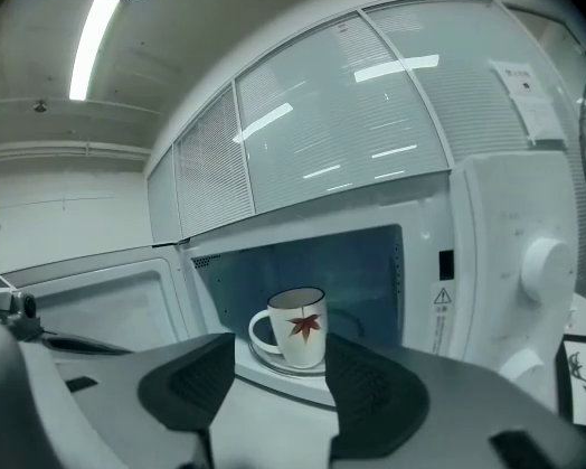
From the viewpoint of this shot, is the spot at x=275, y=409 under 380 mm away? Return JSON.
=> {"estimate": true}
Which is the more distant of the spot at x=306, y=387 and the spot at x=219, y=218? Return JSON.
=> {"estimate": "spot at x=219, y=218"}
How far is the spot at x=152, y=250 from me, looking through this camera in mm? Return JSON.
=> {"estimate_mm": 196}
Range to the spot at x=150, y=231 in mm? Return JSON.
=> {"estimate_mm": 2114}
